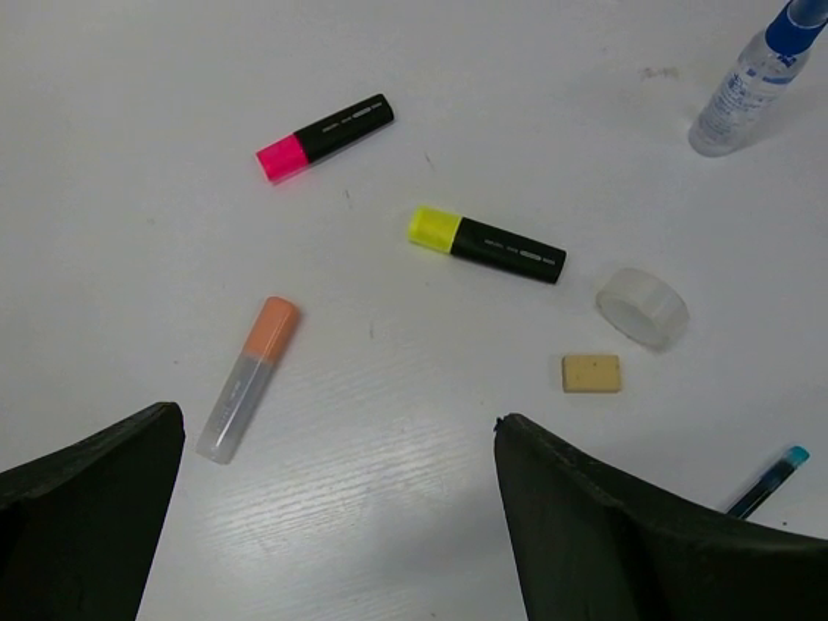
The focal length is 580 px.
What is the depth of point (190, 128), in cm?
45.6
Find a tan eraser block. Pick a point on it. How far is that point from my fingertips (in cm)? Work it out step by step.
Where the fingertips would meet: at (334, 422), depth ~ 14.9 cm
Tan eraser block: at (587, 373), depth ~ 35.5 cm
Ahead = object depth - fingertip depth = 35.5 - 14.9 = 20.6 cm
Right of the fingertips ~ 14.8 cm
Down from the fingertips ~ -0.7 cm
Total distance = sqrt(ahead**2 + right**2 + down**2) = sqrt(20.6**2 + 14.8**2 + (-0.7)**2) = 25.4 cm
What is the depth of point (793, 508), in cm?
33.1
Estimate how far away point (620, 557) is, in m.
0.078
